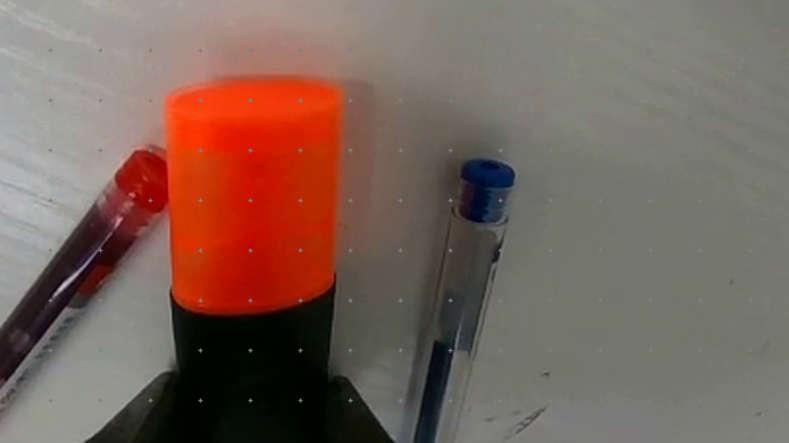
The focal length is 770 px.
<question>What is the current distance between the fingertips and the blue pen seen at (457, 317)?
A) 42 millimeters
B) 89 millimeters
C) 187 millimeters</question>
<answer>A</answer>
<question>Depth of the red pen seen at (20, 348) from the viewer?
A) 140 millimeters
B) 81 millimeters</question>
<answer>A</answer>
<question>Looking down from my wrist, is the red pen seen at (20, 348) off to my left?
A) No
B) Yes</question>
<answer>B</answer>
